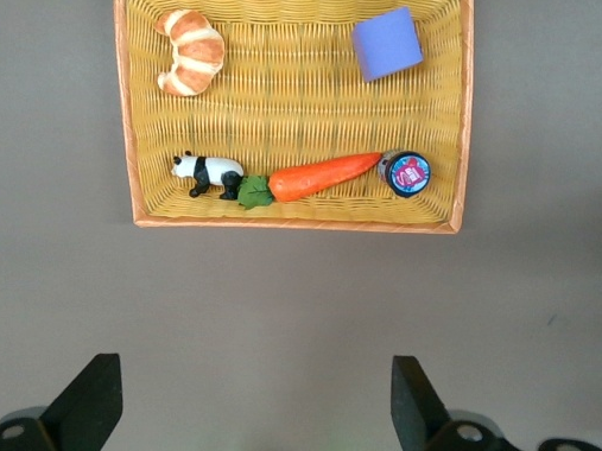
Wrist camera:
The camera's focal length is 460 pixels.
What's the depth of the point at [543, 429] in this frame? -> 69.0 centimeters.
Out of the point at [106, 25] and the point at [525, 388], which one is the farther away? -> The point at [525, 388].
Tell me how far into the scene the point at [12, 180] sits, measured from the camera. -> 60.7 centimeters.
Quick one: depth of the point at [601, 235]? -> 62.1 centimeters.
